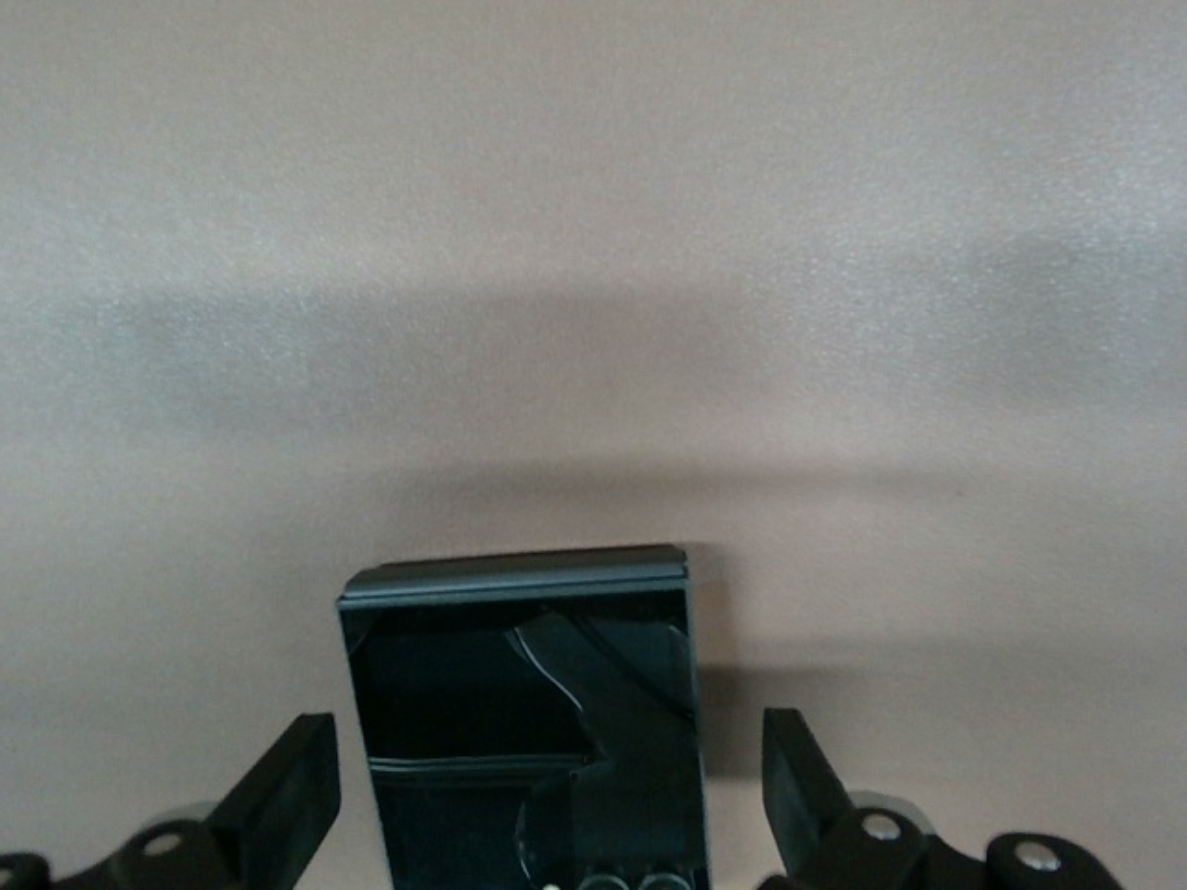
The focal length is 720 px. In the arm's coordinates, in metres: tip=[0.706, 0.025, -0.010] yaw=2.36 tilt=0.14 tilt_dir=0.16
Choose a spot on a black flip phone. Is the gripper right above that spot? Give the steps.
Black flip phone: pixel (523, 712)
Where the gripper would land: (554, 724)
Error right in the picture ≈ -0.002 m
Error up in the picture ≈ 0.015 m
Picture right, in the arm's axes = (cos(yaw), sin(yaw)) = (cos(2.36), sin(2.36)) = (-0.710, 0.704)
Picture up, in the arm's axes = (-sin(yaw), cos(yaw)) = (-0.704, -0.710)
Move = error right * picture right + error up * picture up = -0.002 * (-0.710, 0.704) + 0.015 * (-0.704, -0.710) = (-0.009, -0.012) m
New position = tip + move = (0.706, 0.025) + (-0.009, -0.012) = (0.697, 0.013) m
Distance to move = sqrt((-0.009)^2 + (-0.012)^2) = 0.015 m
Lined up (within 0.02 m)? 0.015 < 0.02, so yes
